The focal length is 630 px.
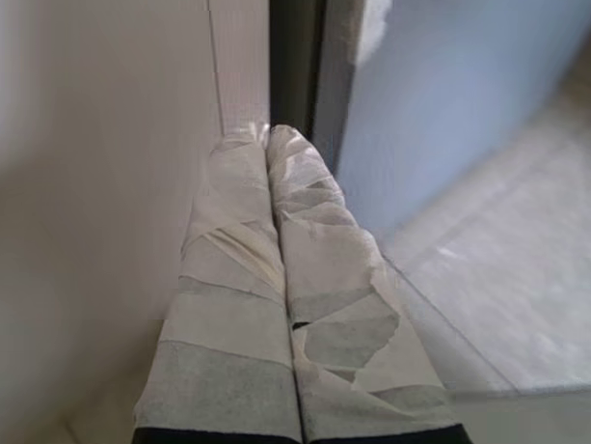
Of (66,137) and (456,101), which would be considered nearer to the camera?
(66,137)

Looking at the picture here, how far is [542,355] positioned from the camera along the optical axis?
112.6cm

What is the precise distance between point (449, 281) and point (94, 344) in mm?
632

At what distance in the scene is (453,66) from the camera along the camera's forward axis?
30.75 inches

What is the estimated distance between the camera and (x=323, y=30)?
2.049 ft

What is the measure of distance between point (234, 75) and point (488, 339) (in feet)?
2.352

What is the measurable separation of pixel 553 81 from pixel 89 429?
1.013 meters

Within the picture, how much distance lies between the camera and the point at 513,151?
4.300 ft

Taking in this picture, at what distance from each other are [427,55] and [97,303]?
0.494 meters

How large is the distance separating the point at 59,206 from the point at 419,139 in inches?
20.38

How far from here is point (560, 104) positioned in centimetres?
136.2

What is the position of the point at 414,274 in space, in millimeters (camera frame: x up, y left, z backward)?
(-90, -206, -1174)

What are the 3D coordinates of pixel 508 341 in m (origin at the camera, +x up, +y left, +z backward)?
(-0.197, -0.352, -1.134)

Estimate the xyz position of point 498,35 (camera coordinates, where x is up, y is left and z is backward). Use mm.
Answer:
(236, -251, -816)

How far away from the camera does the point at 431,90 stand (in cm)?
78.9

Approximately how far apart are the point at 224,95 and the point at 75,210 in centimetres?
19.2

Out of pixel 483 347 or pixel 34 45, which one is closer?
pixel 34 45

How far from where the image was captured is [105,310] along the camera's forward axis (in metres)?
0.816

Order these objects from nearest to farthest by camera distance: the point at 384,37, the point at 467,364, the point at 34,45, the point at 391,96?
the point at 34,45 → the point at 384,37 → the point at 391,96 → the point at 467,364

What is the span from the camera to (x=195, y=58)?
56.7cm

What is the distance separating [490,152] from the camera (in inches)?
51.35

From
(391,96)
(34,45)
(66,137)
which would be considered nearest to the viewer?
(34,45)

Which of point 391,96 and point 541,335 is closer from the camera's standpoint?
point 391,96
